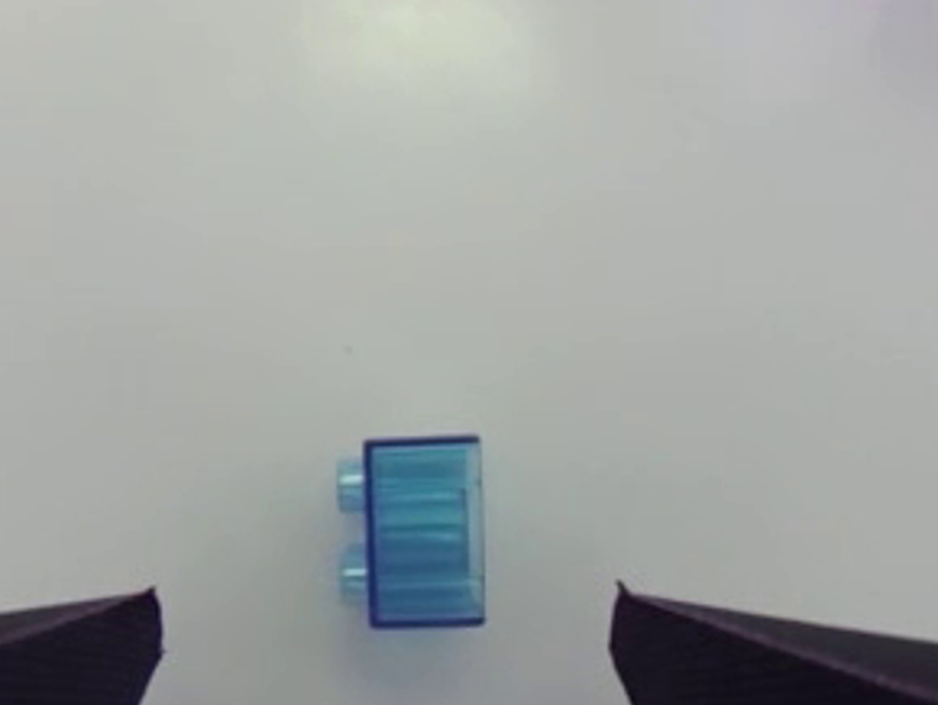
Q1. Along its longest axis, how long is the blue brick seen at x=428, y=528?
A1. It's about 30 millimeters long.

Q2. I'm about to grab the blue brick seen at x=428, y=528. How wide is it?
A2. About 19 millimeters across.

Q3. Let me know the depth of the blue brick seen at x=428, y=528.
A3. 118 millimeters, roughly.

